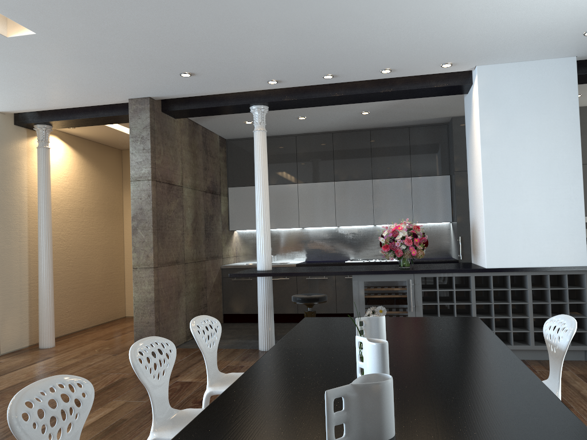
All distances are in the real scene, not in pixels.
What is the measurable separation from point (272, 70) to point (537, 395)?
408 centimetres

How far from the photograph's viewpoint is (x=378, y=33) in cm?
426

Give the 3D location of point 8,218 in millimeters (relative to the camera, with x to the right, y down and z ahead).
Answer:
(-3591, -18, 6401)

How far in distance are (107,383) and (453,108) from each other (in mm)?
5431

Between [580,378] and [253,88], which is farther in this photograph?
[253,88]

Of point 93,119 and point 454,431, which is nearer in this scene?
point 454,431

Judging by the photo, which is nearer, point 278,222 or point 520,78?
point 520,78

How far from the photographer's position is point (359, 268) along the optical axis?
5.69m

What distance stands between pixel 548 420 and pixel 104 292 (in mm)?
7933

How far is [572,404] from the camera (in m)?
3.79

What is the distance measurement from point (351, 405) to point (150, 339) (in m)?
1.45

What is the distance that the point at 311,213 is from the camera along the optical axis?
8.19m

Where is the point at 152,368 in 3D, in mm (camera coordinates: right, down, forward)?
(-674, 710, 2425)

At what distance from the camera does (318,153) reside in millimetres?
8194

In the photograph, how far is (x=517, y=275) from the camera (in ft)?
17.6

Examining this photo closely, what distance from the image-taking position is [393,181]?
7.95 m

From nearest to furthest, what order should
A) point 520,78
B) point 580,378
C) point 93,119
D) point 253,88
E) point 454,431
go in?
point 454,431, point 580,378, point 520,78, point 253,88, point 93,119

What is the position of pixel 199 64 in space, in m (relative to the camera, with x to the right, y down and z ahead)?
(-0.90, -1.49, 4.85)

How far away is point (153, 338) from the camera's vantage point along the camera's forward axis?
2587mm

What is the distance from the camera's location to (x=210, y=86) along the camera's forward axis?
5.55 meters

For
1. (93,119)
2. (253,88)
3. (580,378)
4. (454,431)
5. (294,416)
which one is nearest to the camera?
(454,431)

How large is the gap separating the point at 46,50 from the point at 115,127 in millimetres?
3140

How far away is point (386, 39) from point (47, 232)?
4.88 m
